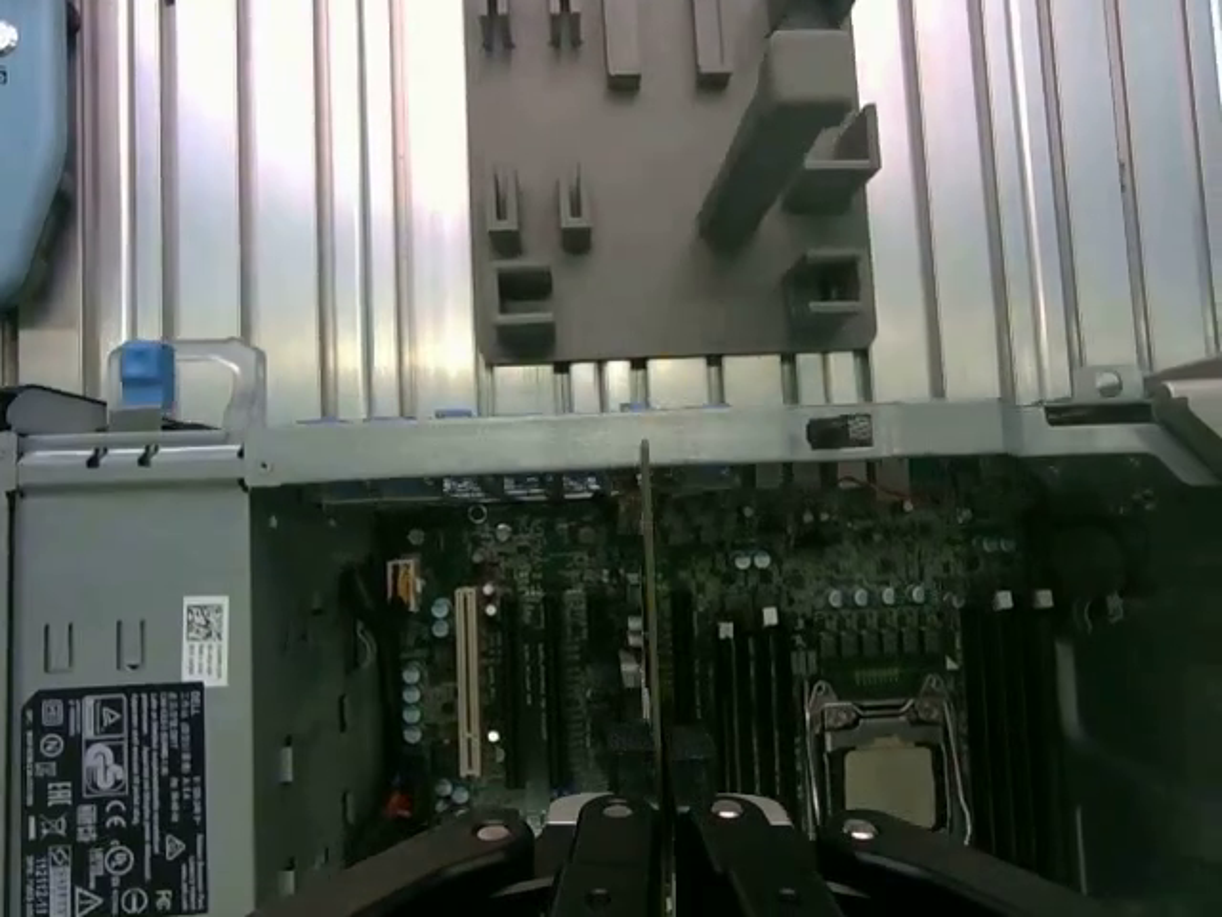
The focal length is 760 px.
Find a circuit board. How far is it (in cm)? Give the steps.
Position in the image: (816, 583)
Opposite edges: (400, 647), (961, 647)
Apparent size = 961 − 400 = 561 px
True size ≈ 27.3 cm
Depth = focal length × true size ÷ apparent size = 760 × 27.3 ÷ 561 = 37.0 cm
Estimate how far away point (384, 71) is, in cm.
39.8
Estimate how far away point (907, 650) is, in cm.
36.6
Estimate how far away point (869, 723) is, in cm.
36.2
